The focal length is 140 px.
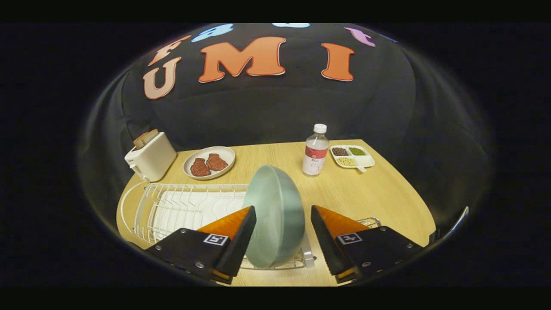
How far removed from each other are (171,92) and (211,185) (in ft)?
1.848

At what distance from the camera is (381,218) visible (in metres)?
0.259

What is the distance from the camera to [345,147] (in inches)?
20.52

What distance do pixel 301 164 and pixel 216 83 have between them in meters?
0.510

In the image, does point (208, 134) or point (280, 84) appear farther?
point (208, 134)

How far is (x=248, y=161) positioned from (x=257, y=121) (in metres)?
0.226

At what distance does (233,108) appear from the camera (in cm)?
54.4

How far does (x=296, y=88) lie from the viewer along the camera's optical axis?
50.3 cm

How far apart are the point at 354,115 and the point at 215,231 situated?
0.717 metres

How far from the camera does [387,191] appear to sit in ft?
1.083

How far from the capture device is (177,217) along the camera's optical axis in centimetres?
26.8

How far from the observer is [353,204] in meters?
0.314

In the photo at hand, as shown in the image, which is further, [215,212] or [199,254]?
[215,212]

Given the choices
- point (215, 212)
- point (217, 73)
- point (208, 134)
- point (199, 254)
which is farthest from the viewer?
point (208, 134)

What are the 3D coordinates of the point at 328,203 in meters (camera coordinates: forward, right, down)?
(0.328, 0.126, 0.123)

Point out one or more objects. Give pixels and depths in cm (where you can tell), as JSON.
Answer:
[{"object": "dish rack", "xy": [181, 206], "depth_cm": 29.9}, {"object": "wooden table", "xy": [379, 193], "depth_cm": 32.9}, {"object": "plate", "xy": [275, 215]}]

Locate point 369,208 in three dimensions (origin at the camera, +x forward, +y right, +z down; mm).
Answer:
(293, 237, 144)

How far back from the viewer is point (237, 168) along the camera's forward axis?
0.458 meters
